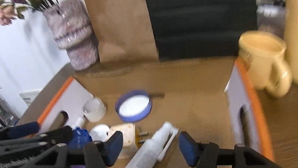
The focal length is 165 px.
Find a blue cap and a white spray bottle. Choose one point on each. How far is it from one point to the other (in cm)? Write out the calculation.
Blue cap: pixel (80, 138), depth ≈ 23.1 cm
White spray bottle: pixel (148, 154), depth ≈ 20.0 cm
Gap in the image plane ≈ 10.7 cm
Depth gap = 23.1 - 20.0 = 3.1 cm
Total distance = √(gap in the image plane² + depth gap²) = √(10.7² + 3.1²) = 11.1 cm
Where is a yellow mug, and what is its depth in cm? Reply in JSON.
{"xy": [264, 62], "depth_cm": 22.9}
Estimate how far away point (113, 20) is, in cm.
42.3
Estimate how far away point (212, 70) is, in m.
0.254
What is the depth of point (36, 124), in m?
0.225
